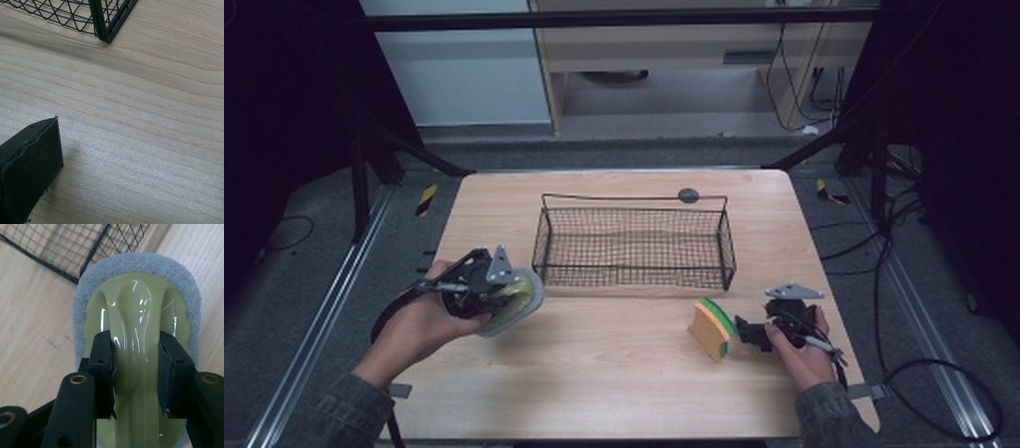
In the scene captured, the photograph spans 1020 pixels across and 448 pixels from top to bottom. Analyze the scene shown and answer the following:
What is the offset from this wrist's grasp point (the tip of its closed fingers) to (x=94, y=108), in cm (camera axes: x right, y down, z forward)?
(-3.4, -0.8, 0.2)

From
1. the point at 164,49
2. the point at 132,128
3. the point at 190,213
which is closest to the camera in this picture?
the point at 190,213

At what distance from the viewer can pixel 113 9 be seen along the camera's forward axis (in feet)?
0.460

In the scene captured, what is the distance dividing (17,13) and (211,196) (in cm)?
17.0

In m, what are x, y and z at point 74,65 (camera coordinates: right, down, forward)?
(-0.022, -0.028, 0.127)

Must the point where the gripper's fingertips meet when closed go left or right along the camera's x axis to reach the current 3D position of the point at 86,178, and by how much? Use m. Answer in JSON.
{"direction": "left", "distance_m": 0.037}

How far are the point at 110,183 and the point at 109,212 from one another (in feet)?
0.039

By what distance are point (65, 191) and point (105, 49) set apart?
85mm

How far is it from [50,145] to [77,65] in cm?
6.3

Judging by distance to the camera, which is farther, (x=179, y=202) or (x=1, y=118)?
(x=1, y=118)

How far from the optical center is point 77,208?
90 millimetres

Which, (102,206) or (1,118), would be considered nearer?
(102,206)

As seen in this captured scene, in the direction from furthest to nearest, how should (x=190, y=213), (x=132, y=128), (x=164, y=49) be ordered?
(x=164, y=49) > (x=132, y=128) > (x=190, y=213)

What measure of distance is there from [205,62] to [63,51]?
8.8 cm

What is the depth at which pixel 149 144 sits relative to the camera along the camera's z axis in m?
0.098

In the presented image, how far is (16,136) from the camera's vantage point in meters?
0.072

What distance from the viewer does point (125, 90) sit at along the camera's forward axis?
11.4cm

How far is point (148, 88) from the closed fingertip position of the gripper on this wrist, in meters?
0.020

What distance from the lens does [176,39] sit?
0.414ft

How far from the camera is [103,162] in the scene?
0.321ft

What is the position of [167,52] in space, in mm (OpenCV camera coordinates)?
(35, -37, 122)

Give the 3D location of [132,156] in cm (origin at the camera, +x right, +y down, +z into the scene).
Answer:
(1.0, 2.1, 9.7)

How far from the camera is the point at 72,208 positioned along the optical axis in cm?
9.0

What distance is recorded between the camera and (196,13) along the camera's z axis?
0.444ft

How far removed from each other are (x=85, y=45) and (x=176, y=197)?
0.340ft

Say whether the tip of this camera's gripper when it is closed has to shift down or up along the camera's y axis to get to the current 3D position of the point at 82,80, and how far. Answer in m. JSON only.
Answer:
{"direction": "up", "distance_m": 0.024}

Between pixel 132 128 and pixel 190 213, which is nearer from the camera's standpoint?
pixel 190 213
